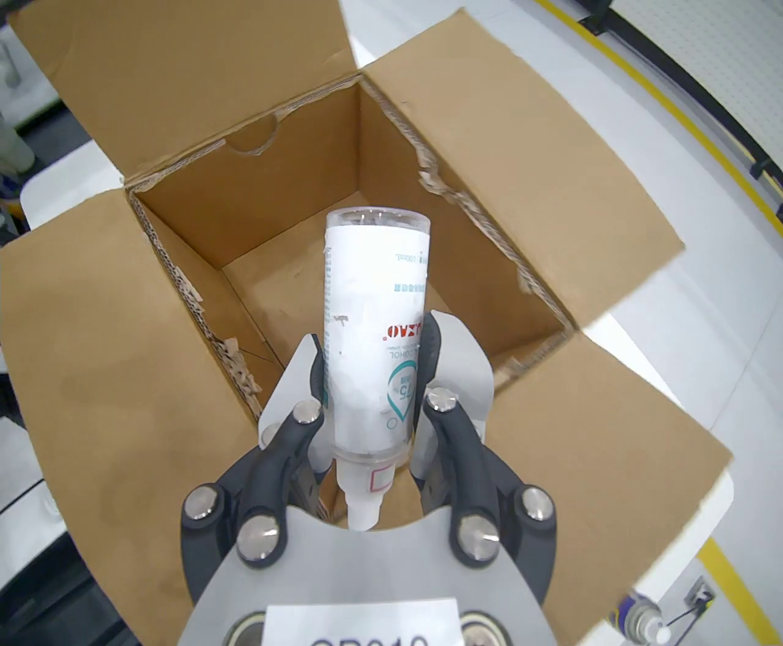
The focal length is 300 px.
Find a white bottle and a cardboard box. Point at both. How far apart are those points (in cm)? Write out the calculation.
White bottle: at (376, 252), depth ~ 9.8 cm
Cardboard box: at (237, 117), depth ~ 23.5 cm
Difference in the image plane ~ 18.8 cm
Depth difference = 23.5 - 9.8 = 13.7 cm
Total distance = sqrt(difference in the image plane**2 + depth difference**2) = sqrt(18.8**2 + 13.7**2) = 23.3 cm
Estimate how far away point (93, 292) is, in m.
0.202
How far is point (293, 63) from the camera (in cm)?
23.3
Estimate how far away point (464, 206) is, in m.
0.241
